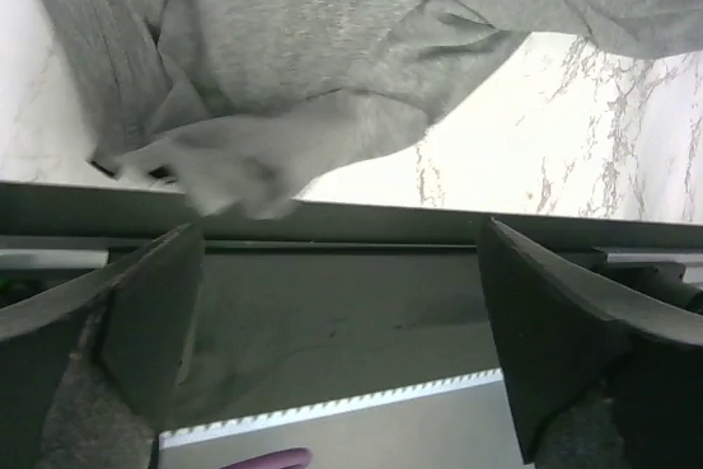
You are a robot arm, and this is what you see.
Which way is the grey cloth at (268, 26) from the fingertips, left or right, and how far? Left: 3.7 cm.
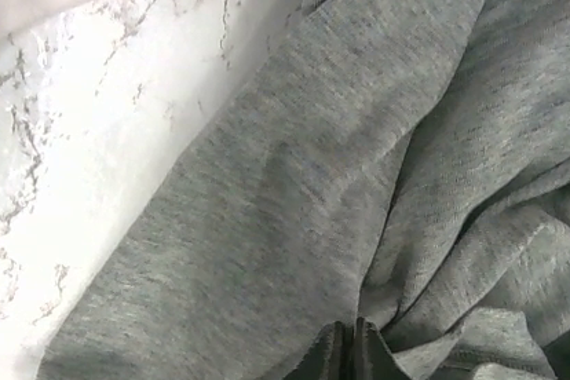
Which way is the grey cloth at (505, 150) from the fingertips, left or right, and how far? Right: 4.7 cm.
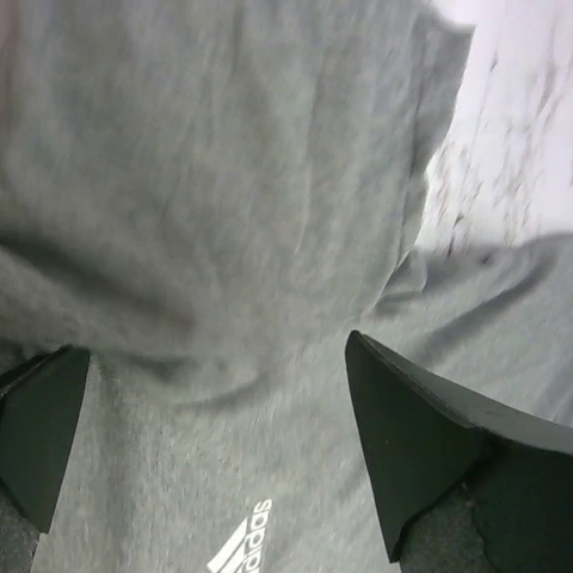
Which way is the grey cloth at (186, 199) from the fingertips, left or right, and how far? Left: 0.9 cm.
